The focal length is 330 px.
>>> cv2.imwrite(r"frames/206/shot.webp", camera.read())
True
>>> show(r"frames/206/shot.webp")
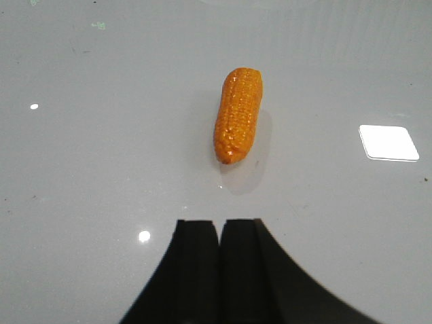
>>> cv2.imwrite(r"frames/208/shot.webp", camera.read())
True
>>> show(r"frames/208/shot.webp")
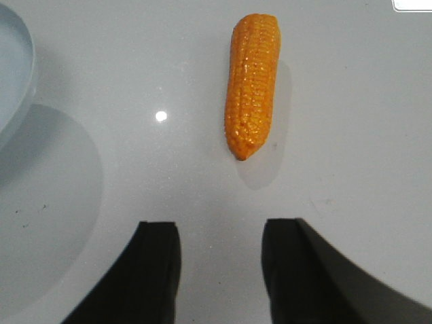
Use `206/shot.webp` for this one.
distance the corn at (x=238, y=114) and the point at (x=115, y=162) about 0.126 m
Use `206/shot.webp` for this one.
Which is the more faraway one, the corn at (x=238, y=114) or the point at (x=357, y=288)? the corn at (x=238, y=114)
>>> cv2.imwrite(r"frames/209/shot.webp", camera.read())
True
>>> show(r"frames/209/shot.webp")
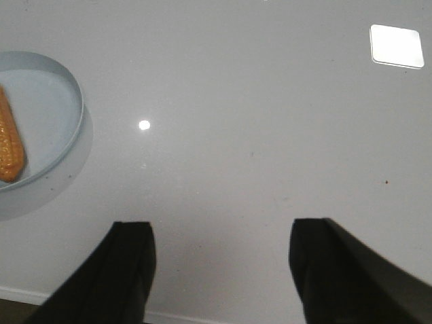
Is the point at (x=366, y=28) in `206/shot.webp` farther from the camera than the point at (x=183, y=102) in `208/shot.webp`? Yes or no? yes
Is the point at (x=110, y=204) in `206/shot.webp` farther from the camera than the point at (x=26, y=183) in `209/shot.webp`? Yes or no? no
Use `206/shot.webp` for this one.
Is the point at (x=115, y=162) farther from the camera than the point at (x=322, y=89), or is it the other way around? the point at (x=322, y=89)
